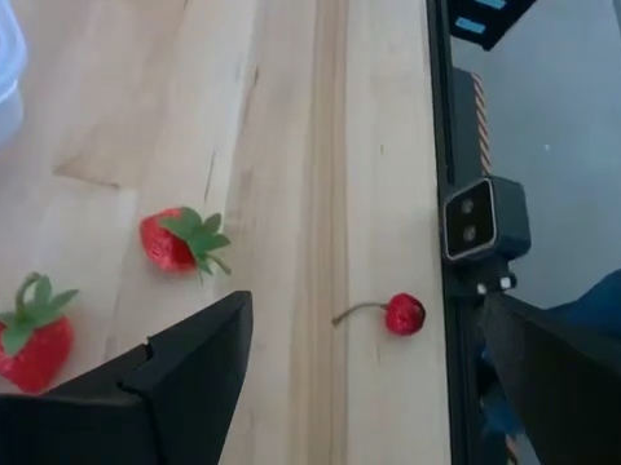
The surface at (x=461, y=199) appears at a camera distance of 26.7 cm.
The camera is separated from the surface at (x=361, y=275) by 26.5 cm.
The surface at (x=406, y=300) lies at roughly 25.0 cm from the camera.
Compared with the surface at (x=58, y=38), the surface at (x=280, y=47) is farther from the lens by 4.6 cm.
From the camera's viewpoint, the farther of the surface at (x=189, y=227) and the surface at (x=211, y=336) is the surface at (x=189, y=227).
The surface at (x=461, y=199) lies at a distance from the surface at (x=211, y=336) of about 22.5 cm.
